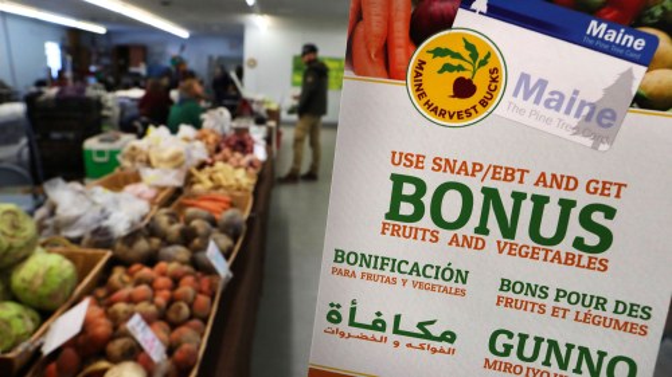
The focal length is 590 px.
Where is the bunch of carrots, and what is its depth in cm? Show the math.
Pixel: (210, 203)
Edges: (180, 201), (231, 204)
Apparent size = sqrt((231 - 180)**2 + (204 - 201)**2) = 51 px
Actual size ~ 25.9 cm
Depth = focal length * actual size / apparent size = 590 * 25.9 / 51 = 299.6 cm
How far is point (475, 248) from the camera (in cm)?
128.5
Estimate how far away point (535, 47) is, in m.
1.209
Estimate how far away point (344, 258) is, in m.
1.308
